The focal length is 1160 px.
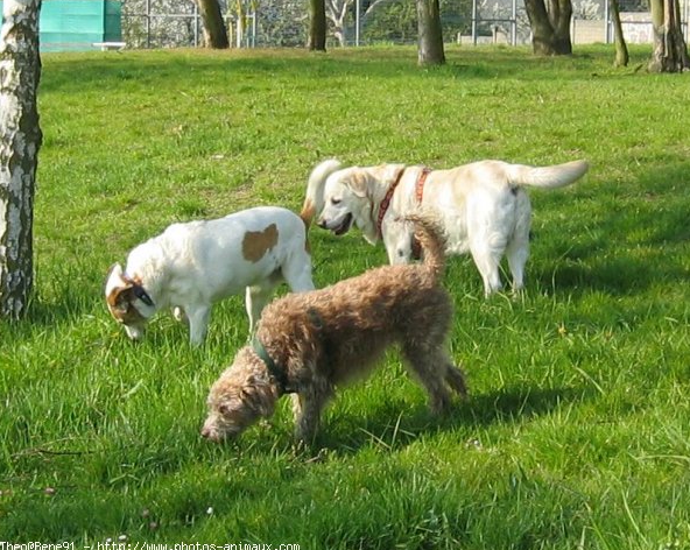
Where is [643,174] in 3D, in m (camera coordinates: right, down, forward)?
(3.30, -1.11, 12.79)

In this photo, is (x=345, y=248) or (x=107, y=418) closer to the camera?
(x=107, y=418)

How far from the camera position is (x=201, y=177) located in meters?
14.2

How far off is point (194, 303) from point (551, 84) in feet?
48.8

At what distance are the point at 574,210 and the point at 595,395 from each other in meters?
5.49

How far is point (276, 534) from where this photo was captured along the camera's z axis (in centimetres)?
436

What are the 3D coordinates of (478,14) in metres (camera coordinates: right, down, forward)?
(5.92, -11.56, 51.39)

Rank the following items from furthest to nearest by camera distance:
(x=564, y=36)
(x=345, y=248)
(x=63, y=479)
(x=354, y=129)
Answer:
(x=564, y=36) > (x=354, y=129) > (x=345, y=248) > (x=63, y=479)

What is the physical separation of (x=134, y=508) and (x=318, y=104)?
47.7ft

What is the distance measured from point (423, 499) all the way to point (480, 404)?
1755 millimetres

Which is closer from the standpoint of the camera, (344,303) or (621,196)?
(344,303)

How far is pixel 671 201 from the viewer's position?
11.3 meters

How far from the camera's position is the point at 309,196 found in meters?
9.73

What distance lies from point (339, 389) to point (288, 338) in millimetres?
475

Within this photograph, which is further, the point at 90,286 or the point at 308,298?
the point at 90,286

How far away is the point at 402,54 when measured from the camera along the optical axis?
30004mm

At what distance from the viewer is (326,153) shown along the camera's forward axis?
49.6ft

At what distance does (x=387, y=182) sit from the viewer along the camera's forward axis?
9.49 metres

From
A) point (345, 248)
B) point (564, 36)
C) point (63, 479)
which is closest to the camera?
point (63, 479)

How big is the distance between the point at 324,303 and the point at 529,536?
2012 mm

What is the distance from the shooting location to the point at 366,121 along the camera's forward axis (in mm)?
17267

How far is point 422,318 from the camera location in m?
6.08

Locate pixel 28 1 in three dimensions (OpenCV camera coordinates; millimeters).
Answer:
(-2163, -1868, 7909)
